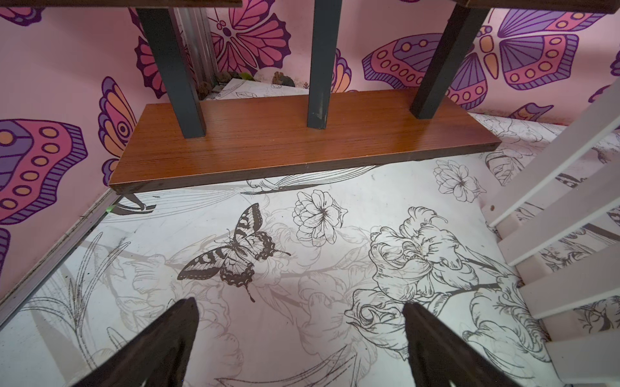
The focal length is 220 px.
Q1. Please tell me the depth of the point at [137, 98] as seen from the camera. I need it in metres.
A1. 0.308 m

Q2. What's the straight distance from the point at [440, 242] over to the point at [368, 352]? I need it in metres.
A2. 0.118 m

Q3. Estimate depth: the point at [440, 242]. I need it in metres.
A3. 0.206 m

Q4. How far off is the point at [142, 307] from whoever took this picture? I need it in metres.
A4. 0.163 m

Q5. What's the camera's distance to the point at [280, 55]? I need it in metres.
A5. 0.392 m

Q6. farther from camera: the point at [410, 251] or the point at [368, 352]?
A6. The point at [410, 251]

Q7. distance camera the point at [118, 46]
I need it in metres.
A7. 0.269 m

